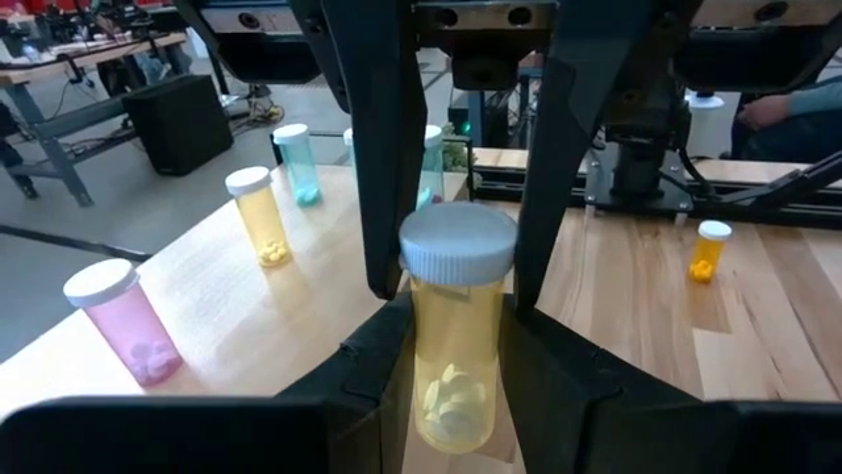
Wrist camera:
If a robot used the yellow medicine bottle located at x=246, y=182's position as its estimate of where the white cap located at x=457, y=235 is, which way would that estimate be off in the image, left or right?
Left
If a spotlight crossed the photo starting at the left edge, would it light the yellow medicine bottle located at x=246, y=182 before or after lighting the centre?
Before
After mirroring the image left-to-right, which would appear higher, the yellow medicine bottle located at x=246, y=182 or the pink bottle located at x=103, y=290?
The yellow medicine bottle
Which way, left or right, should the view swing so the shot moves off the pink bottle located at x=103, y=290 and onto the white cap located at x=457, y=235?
Right
